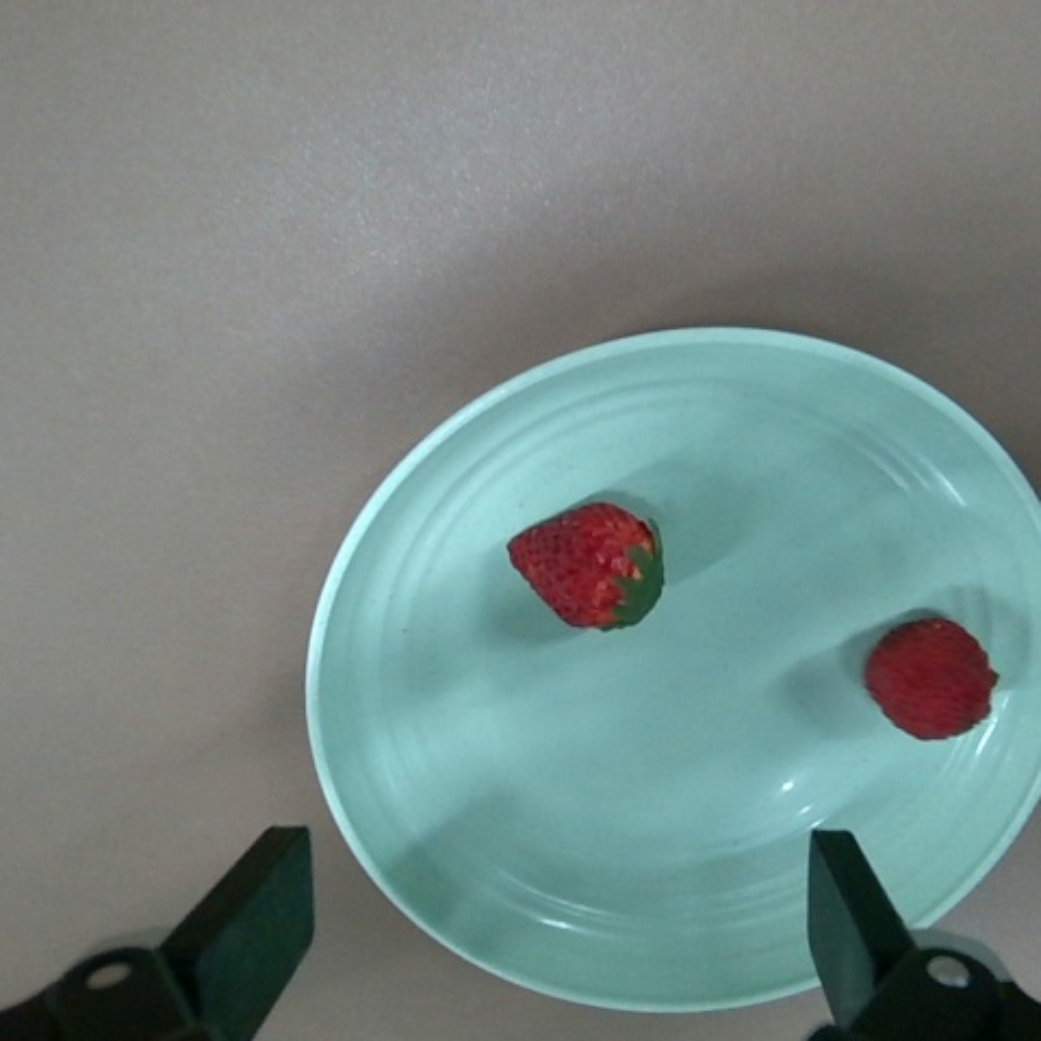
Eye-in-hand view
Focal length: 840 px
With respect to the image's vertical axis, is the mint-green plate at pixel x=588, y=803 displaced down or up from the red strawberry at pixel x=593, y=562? Down.
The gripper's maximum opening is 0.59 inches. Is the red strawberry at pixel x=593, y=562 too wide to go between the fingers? Yep.
